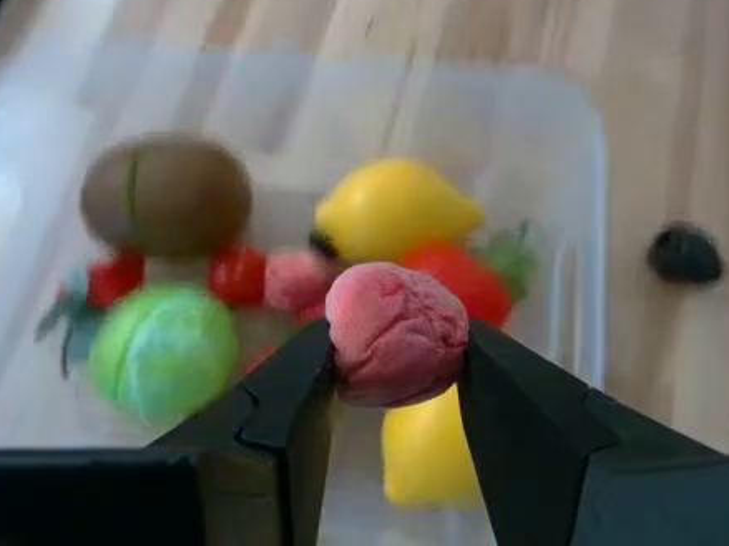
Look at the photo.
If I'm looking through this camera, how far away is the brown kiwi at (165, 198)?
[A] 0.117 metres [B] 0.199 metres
[B] 0.199 metres
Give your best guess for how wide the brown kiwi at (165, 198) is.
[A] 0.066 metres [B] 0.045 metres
[A] 0.066 metres
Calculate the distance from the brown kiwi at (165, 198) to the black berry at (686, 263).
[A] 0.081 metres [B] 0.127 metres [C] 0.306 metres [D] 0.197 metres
[D] 0.197 metres
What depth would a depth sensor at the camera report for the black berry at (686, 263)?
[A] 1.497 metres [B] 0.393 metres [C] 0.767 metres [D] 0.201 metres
[D] 0.201 metres
